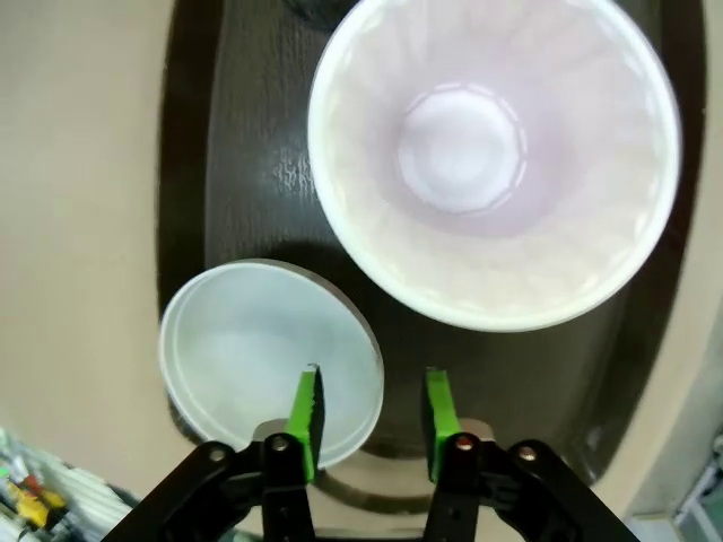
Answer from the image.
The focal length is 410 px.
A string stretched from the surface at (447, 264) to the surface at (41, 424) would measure 0.425 metres.
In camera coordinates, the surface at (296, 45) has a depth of 0.186 metres.
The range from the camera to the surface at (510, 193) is 0.187 metres.
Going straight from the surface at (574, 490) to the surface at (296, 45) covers 0.218 metres.
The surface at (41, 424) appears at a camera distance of 0.301 metres.
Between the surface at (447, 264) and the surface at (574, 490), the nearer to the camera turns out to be the surface at (574, 490).
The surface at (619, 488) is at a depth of 0.250 metres.
